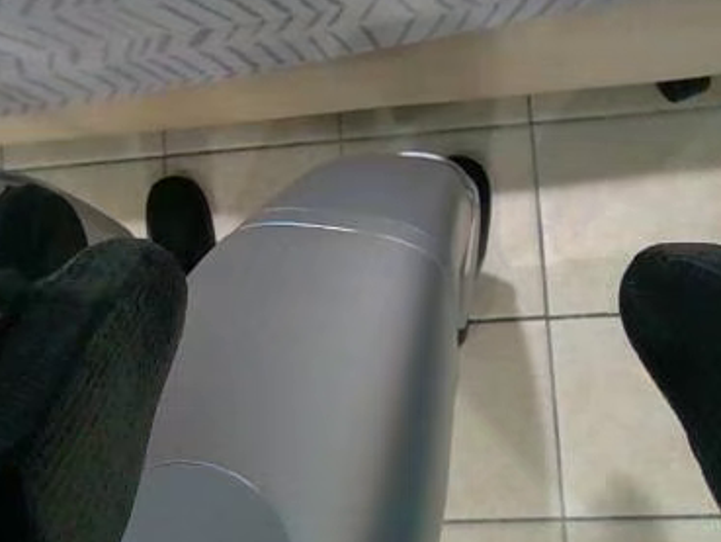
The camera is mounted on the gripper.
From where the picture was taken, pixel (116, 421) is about 8 cm away.
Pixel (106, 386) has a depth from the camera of 8 cm.
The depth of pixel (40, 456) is 6 cm.
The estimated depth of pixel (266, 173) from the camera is 75 cm.
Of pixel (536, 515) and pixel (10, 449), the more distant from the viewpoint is pixel (536, 515).
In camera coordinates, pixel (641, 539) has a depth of 73 cm.
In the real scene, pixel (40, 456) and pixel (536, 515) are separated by 73 cm, point to point.
